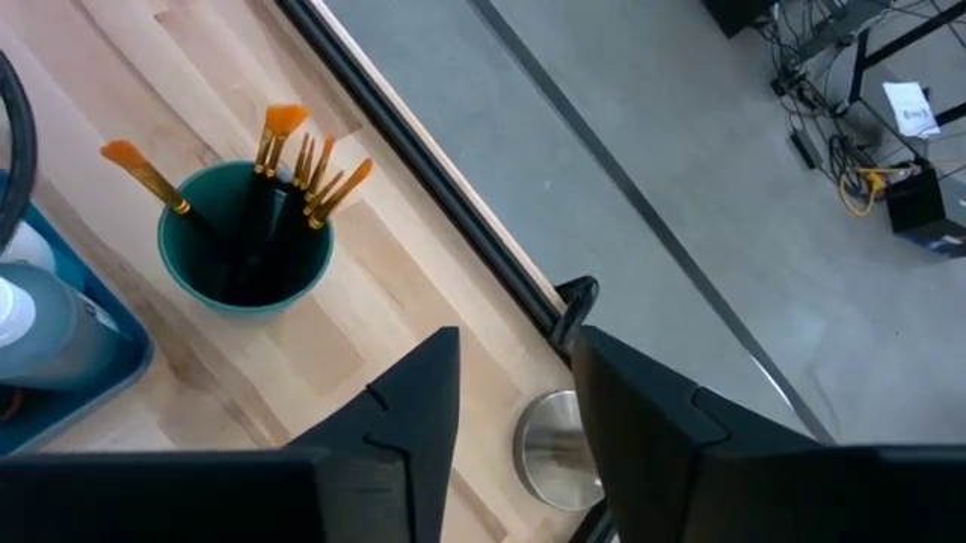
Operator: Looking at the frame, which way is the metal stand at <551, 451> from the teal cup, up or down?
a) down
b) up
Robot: a)
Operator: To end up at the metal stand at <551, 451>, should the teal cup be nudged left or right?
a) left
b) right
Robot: b)
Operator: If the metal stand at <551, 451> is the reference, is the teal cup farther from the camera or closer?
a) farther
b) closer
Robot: b)
